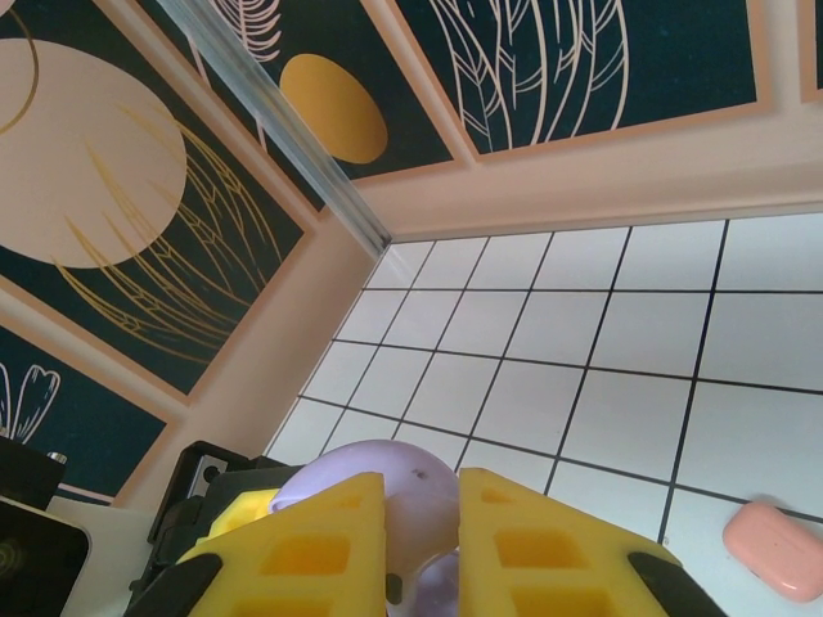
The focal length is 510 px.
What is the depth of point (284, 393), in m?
0.770
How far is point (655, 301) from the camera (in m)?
0.522
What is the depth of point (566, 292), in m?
0.594
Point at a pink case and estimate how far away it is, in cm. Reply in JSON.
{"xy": [761, 536], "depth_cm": 34.1}
